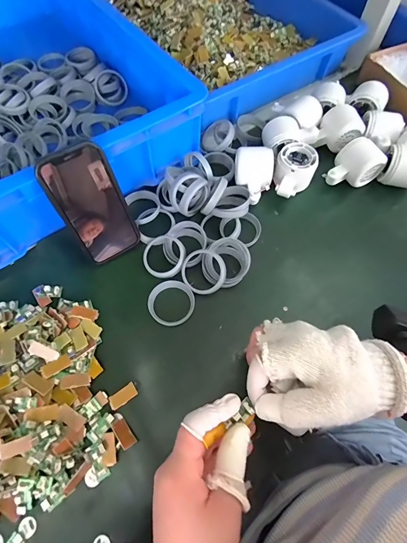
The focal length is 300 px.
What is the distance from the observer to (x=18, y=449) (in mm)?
310

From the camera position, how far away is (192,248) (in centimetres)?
43.6

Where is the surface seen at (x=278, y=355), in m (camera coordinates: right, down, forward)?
(0.063, 0.070, 0.257)

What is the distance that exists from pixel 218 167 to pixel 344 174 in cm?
19.7

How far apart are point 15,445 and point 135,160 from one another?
14.80 inches

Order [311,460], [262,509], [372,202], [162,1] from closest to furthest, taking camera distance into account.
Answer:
[262,509]
[311,460]
[372,202]
[162,1]

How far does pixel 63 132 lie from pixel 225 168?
27.4 cm

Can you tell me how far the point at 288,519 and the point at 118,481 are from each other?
182 mm

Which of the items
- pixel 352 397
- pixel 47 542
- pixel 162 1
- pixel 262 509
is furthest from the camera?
pixel 162 1

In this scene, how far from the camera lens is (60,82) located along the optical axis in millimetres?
570

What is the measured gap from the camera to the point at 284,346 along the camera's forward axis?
26.1 cm

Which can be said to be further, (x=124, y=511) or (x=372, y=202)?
(x=372, y=202)

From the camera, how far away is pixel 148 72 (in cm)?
47.3

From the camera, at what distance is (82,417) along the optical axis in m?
0.336

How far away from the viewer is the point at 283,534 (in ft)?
0.985

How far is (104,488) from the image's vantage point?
1.030 ft

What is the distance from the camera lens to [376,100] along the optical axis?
0.505 metres

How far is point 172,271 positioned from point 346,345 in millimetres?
230

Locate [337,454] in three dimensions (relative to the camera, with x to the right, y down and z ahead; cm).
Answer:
(17.6, 24.0, 40.1)

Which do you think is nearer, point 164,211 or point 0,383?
point 0,383

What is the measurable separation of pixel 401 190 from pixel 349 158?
0.345 ft

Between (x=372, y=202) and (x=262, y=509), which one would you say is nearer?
(x=262, y=509)

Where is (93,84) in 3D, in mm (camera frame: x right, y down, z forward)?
(-199, -336, 550)
